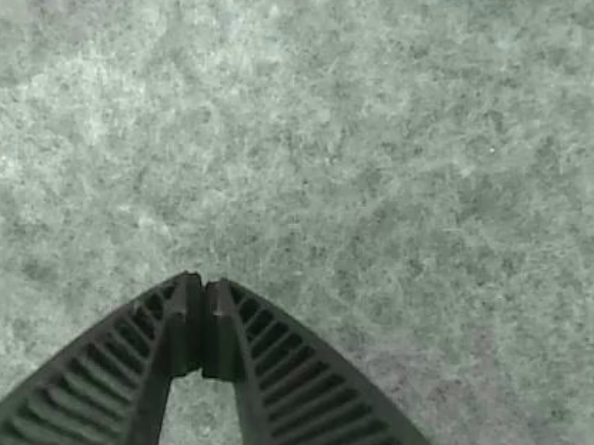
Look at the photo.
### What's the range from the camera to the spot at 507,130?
13.9 centimeters, roughly.

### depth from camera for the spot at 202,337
It's 12.3 centimeters away.

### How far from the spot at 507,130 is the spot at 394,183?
Somewhere around 2.7 centimeters.

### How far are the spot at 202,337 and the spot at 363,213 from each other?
Best guess: 4.2 centimeters.

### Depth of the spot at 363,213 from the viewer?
It's 13.6 centimeters away.

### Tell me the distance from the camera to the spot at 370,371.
Estimated at 13.4 centimeters.

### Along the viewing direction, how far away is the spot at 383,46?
The spot at 383,46 sits about 13.8 centimeters away.

